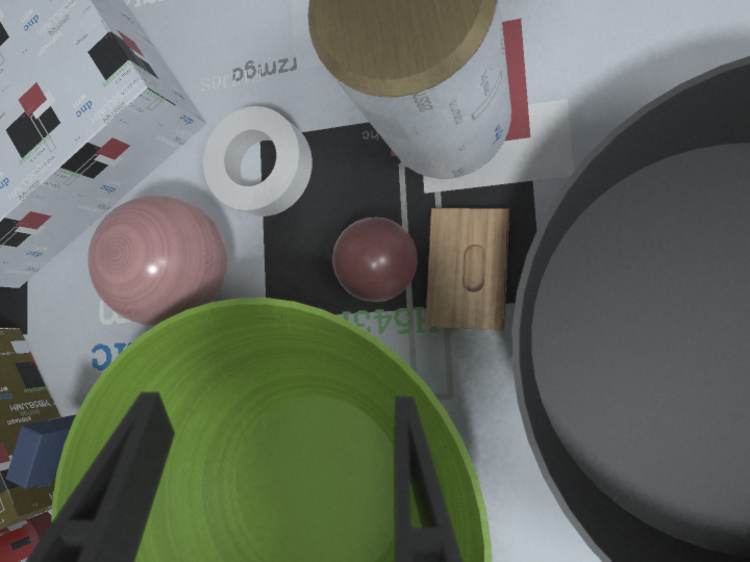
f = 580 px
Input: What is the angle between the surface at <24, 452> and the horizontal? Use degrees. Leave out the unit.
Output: 0
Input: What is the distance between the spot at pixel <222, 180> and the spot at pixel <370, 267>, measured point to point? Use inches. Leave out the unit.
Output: 4.3
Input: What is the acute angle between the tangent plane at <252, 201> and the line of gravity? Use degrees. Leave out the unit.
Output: 90
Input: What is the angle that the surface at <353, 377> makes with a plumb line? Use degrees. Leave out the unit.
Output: 37
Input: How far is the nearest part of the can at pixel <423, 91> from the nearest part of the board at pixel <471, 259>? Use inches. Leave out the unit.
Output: 0.6
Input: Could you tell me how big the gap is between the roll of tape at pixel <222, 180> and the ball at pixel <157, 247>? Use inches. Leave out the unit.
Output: 0.4
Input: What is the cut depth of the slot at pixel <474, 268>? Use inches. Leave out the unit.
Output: 0.3
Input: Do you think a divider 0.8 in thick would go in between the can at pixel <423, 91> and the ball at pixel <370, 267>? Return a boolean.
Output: True
